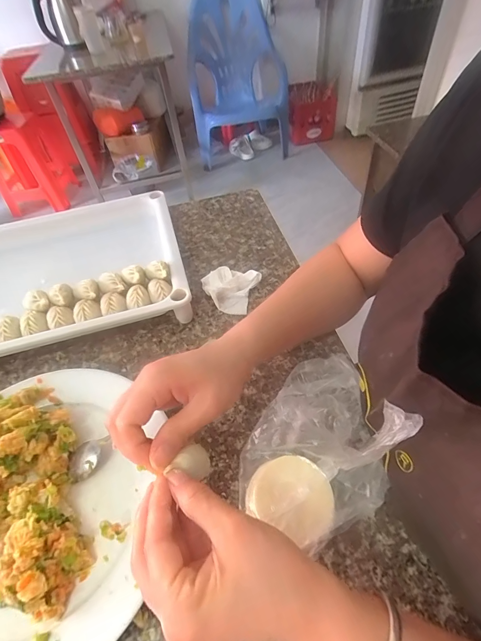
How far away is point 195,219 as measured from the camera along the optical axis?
0.564 m

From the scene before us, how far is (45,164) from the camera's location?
6.570 feet

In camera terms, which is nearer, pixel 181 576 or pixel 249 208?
pixel 181 576

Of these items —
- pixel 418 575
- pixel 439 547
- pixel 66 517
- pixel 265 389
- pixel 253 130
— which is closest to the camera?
pixel 439 547

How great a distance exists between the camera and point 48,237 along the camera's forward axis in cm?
53.5

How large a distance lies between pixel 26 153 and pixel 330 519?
2.356 metres

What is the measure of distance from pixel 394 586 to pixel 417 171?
1.008 ft

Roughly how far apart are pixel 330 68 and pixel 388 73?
404 millimetres

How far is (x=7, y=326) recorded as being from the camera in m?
0.381

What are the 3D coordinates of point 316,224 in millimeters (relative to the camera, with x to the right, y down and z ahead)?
(395, -501, 1748)

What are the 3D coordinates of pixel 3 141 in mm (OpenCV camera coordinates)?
(-1281, -966, 1819)

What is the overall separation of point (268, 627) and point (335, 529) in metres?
0.100

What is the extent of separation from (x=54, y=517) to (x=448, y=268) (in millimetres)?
340

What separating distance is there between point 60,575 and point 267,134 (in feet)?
8.367

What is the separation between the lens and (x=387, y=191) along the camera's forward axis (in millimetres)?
291

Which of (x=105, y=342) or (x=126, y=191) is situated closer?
(x=105, y=342)

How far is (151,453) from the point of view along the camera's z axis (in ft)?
0.733

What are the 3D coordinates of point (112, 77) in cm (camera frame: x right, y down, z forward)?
(-72.4, -137.5, 190.3)

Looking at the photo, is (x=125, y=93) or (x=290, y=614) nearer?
(x=290, y=614)

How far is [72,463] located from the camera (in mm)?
306

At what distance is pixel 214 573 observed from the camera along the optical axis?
0.179 metres

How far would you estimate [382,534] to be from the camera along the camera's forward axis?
26.8cm

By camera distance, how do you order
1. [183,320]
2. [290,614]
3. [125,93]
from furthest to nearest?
[125,93] → [183,320] → [290,614]
